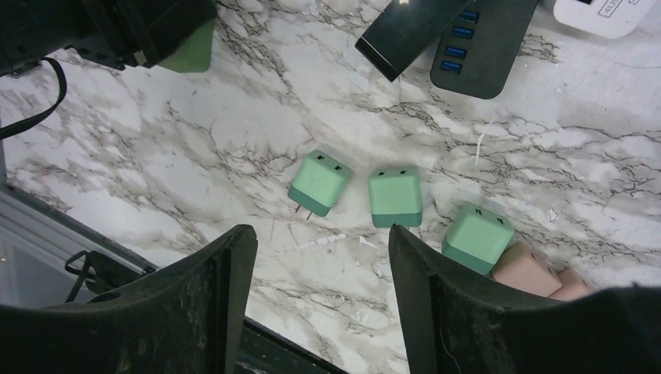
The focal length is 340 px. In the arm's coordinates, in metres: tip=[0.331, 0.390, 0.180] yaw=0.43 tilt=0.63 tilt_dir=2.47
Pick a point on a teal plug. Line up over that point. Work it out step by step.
Teal plug: pixel (480, 231)
Spot straight below the gripper: (384, 156)
Gap right in the picture ≈ 0.081 m
Gap up in the picture ≈ -0.051 m
Picture right, in the arm's axes = (cos(yaw), sin(yaw)) = (cos(0.43), sin(0.43)) = (0.909, 0.417)
Picture up, in the arm's axes = (-sin(yaw), cos(yaw)) = (-0.417, 0.909)
Move = gap right × picture right + gap up × picture up = 0.081 × (0.909, 0.417) + (-0.051) × (-0.417, 0.909) = (0.095, -0.013) m
Goal = tip + move = (0.331, 0.390) + (0.095, -0.013) = (0.426, 0.377) m
Length of the move = √(0.095² + (-0.013)²) = 0.096 m
Already lined up (within 0.02 m)? 0.096 ≥ 0.02, so no
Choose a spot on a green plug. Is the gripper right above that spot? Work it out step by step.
Green plug: pixel (393, 183)
Spot straight below the gripper: (384, 156)
Gap right in the picture ≈ 0.012 m
Gap up in the picture ≈ -0.017 m
Picture right, in the arm's axes = (cos(yaw), sin(yaw)) = (cos(0.43), sin(0.43)) = (0.909, 0.417)
Picture up, in the arm's axes = (-sin(yaw), cos(yaw)) = (-0.417, 0.909)
Move = gap right × picture right + gap up × picture up = 0.012 × (0.909, 0.417) + (-0.017) × (-0.417, 0.909) = (0.018, -0.010) m
Goal = tip + move = (0.331, 0.390) + (0.018, -0.010) = (0.349, 0.380) m
Length of the move = √(0.018² + (-0.010)²) = 0.021 m
Lined up (within 0.02 m)? 0.021 ≥ 0.02, so no
